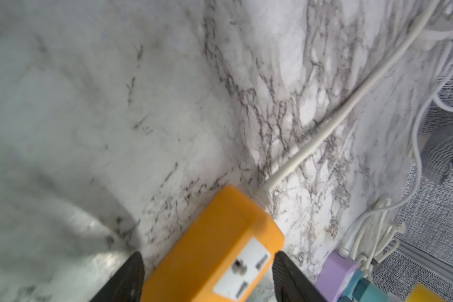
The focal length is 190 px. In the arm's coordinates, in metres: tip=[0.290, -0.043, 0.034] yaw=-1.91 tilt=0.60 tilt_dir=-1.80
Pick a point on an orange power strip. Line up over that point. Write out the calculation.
Orange power strip: at (214, 245)
Spot straight below the gripper: (184, 233)
Offset right in the picture ≈ 0.009 m
Offset up in the picture ≈ 0.000 m
Picture right, in the arm's axes = (cos(yaw), sin(yaw)) = (cos(-1.91), sin(-1.91)) = (-0.333, -0.943)
Picture up, in the arm's axes = (-sin(yaw), cos(yaw)) = (0.943, -0.333)
Move = offset right × picture right + offset up × picture up = 0.009 × (-0.333, -0.943) + 0.000 × (0.943, -0.333) = (-0.003, -0.008) m
Goal = tip + move = (0.290, -0.043) + (-0.003, -0.008) = (0.287, -0.051) m
Length of the move = √((-0.003)² + (-0.008)²) = 0.009 m
Lined up before moving (within 0.02 m)? 0.009 < 0.02, so yes
